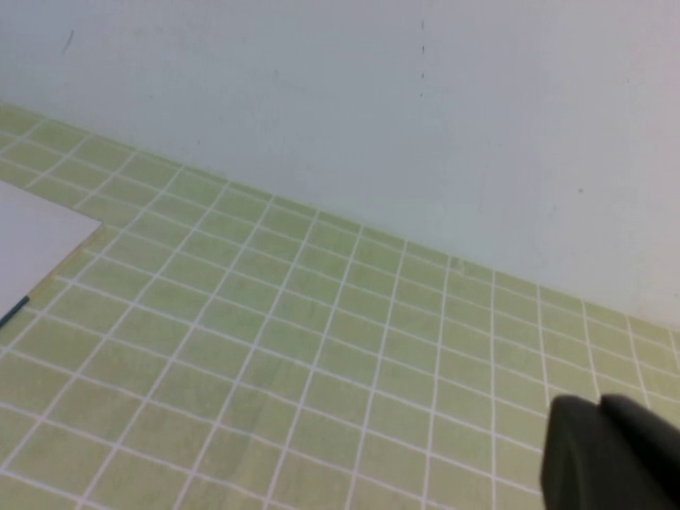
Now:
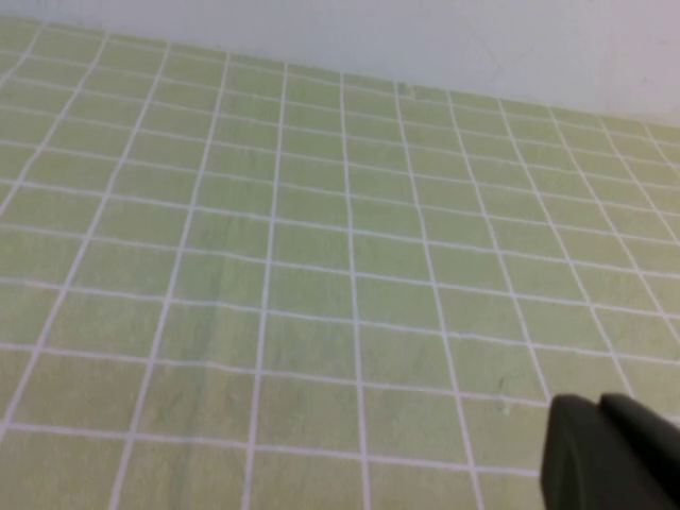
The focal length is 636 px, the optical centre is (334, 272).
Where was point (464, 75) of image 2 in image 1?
[511, 262]
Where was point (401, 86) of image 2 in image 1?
[454, 260]
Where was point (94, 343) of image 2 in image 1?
[157, 447]
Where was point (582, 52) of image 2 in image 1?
[618, 263]
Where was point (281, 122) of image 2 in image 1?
[344, 280]
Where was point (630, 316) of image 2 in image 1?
out of view
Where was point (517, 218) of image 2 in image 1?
[521, 404]
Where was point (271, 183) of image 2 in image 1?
[321, 334]
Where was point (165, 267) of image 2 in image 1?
[222, 393]
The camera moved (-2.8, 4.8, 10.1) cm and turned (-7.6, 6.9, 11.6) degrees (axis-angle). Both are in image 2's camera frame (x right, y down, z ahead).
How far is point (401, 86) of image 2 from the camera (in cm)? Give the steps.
Same point in image 1: (454, 260)
Lens distortion: small
Corrected for the turn = (454, 260) rotated by (7.6, -6.9, -11.6) degrees = (364, 160)
Parallax in y = 160 - 86 = 74 px
Pixels from centre = 160 - 272 = -112 px
Depth = (focal length × move down - pixels from centre × move ahead) / parallax = (636 × 4.8 - (-112) × 10.1) / 74 = (3052.8 - (-1131.2)) / 74 = 4184 / 74 = 56.5 cm
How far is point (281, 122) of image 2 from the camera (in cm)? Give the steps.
Same point in image 1: (344, 280)
Lens distortion: small
Corrected for the turn = (344, 280) rotated by (7.6, -6.9, -11.6) degrees = (260, 201)
Parallax in y = 201 - 122 = 79 px
Pixels from centre = 201 - 272 = -71 px
Depth = (focal length × move down - pixels from centre × move ahead) / parallax = (636 × 4.8 - (-71) × 10.1) / 79 = (3052.8 - (-717.1)) / 79 = 3769.9 / 79 = 47.7 cm
